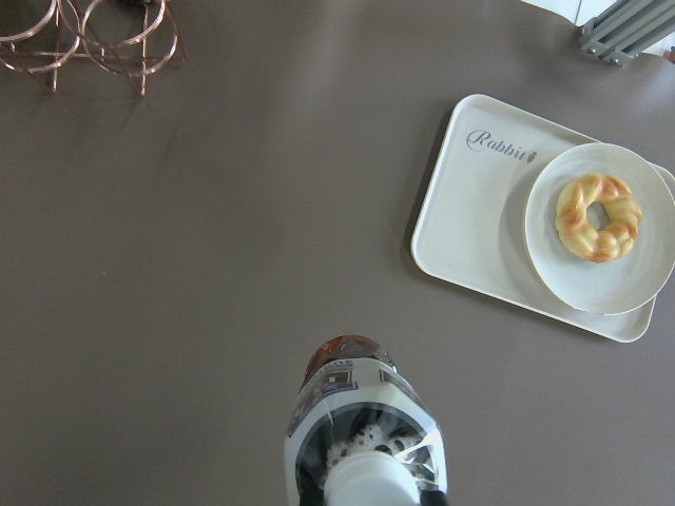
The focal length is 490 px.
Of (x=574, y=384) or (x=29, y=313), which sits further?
(x=574, y=384)

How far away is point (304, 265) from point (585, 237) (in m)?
0.317

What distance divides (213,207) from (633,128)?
51.7 centimetres

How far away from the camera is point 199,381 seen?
50.3 centimetres

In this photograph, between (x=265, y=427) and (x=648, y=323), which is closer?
(x=265, y=427)

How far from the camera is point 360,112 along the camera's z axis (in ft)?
1.813

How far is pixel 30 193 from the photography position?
0.491 metres

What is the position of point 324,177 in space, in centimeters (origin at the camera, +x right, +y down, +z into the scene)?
(-1.5, -8.6, 54.0)

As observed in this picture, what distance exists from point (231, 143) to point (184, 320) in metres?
0.194

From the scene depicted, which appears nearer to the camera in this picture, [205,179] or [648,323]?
[205,179]

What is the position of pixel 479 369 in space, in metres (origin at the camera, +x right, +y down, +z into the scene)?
(0.159, 0.128, 0.551)

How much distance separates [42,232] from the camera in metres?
0.491

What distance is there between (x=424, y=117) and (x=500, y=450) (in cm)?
38.6

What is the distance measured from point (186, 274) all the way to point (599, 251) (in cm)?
45.6

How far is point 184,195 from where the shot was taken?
1.689 ft

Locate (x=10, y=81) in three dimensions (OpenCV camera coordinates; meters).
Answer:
(-0.334, -0.178, 0.497)

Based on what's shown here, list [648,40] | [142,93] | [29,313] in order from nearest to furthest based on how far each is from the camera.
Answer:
[29,313] → [142,93] → [648,40]

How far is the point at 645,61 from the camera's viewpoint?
61.7 centimetres

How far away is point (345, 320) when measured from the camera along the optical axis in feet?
1.745

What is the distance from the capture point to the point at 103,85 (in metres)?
0.511

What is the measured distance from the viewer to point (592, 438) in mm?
566

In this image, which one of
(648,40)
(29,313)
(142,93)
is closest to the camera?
(29,313)

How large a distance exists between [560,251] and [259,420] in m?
0.389
